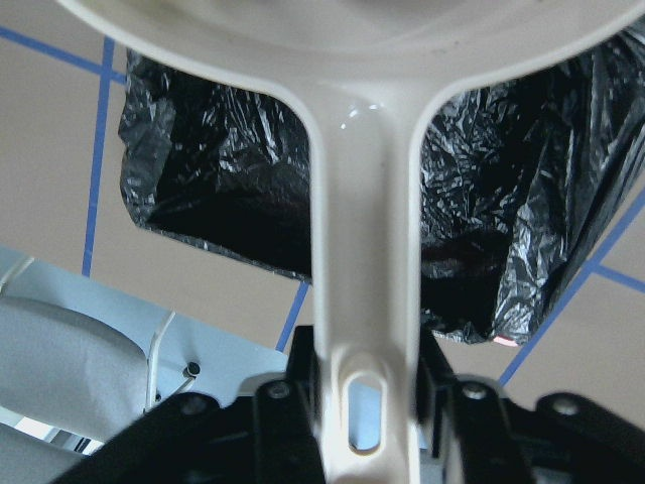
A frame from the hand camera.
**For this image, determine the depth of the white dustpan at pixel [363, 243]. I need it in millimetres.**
133 mm.

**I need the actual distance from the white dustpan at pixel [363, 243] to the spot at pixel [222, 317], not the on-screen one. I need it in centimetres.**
40.7 cm.

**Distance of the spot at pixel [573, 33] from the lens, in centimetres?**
13.3 cm.

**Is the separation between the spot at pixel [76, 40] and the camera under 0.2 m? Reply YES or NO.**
NO.

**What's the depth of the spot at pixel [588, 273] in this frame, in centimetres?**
41.6 cm.

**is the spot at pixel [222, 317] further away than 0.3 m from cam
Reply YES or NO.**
YES.

